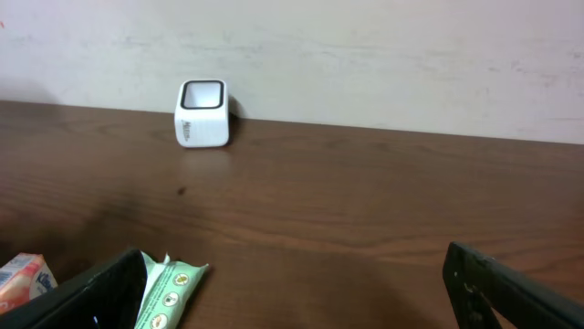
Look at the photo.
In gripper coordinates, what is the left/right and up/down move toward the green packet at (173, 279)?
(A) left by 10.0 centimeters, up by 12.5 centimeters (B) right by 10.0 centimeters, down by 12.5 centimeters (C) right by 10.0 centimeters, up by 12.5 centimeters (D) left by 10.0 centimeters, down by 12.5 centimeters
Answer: (D)
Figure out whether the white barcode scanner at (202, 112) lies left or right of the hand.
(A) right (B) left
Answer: (B)
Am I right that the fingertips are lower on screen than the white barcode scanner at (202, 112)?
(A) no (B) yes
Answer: (B)
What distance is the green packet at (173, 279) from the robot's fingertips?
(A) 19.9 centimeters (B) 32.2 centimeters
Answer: (A)
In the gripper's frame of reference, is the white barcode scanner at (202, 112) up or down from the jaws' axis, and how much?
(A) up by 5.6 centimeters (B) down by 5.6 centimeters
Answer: (B)
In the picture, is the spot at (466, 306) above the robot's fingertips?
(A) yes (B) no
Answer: (B)
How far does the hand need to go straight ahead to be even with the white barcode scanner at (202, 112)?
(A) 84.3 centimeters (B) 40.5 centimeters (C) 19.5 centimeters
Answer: (B)
